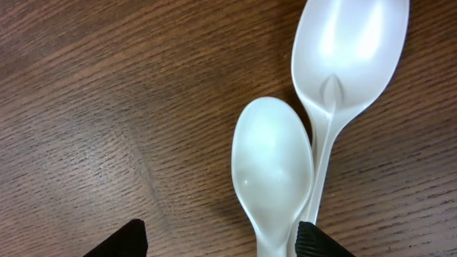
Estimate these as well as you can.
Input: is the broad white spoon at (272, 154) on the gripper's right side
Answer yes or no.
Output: Yes
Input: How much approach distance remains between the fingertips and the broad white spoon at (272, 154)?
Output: Roughly 0.021 m
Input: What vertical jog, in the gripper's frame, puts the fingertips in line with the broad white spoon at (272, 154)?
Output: Up 0.021 m
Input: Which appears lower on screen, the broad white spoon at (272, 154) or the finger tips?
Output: The finger tips
